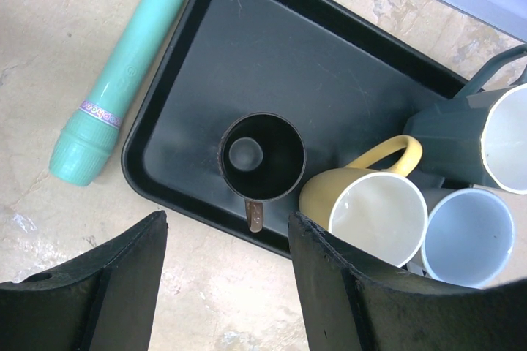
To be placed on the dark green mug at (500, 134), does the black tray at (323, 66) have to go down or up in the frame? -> down
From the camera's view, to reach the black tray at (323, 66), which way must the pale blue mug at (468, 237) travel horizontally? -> left
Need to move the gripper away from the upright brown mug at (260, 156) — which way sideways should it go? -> left
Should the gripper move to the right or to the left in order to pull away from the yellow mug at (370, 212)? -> left
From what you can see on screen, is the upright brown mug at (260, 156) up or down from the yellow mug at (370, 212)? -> up
